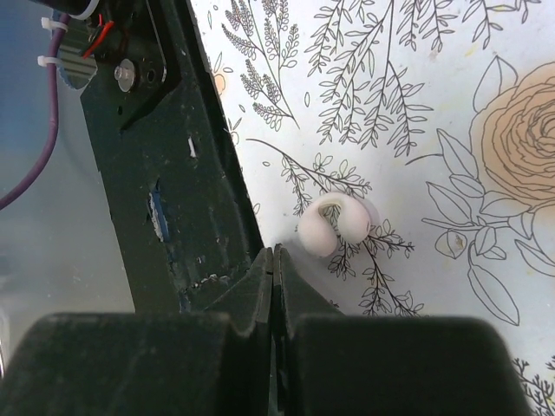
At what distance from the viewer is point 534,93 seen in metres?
0.094

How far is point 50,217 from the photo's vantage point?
324 millimetres

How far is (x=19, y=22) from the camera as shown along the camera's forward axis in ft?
1.079

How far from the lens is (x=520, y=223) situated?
0.099m

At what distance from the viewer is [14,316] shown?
16.67 inches

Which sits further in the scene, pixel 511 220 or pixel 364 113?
pixel 364 113

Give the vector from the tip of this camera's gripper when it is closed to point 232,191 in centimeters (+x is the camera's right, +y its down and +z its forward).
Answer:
(-2.2, -3.0, 2.8)

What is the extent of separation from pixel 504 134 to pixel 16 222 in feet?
1.544

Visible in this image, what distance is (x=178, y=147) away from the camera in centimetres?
20.0

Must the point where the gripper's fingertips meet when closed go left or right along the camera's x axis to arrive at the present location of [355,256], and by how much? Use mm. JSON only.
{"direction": "right", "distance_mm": 31}

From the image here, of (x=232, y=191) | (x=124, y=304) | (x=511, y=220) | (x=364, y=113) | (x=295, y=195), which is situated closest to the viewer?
(x=511, y=220)

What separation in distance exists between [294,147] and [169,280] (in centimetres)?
12.1

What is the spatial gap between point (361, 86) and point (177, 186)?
12.3cm

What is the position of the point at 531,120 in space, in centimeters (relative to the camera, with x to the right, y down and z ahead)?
(7.2, -2.6, 9.5)

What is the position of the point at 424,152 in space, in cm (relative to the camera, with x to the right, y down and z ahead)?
(4.9, -2.0, 11.3)

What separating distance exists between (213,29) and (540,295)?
17.3 centimetres

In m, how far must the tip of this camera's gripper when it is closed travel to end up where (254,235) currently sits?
0.025

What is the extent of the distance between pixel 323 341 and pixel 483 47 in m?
0.108

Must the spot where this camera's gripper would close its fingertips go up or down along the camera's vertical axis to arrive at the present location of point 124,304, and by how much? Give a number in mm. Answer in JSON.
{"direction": "down", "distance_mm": 49}

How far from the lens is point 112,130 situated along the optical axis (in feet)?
0.783

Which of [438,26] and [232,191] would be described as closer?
[438,26]

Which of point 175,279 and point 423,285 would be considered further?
point 175,279

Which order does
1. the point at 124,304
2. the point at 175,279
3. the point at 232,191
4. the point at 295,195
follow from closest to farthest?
1. the point at 295,195
2. the point at 232,191
3. the point at 175,279
4. the point at 124,304

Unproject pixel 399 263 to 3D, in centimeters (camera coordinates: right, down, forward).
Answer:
(4.3, 1.9, 12.1)

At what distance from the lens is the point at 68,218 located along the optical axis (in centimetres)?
29.9

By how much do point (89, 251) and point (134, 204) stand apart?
8.6 centimetres

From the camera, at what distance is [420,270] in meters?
0.117
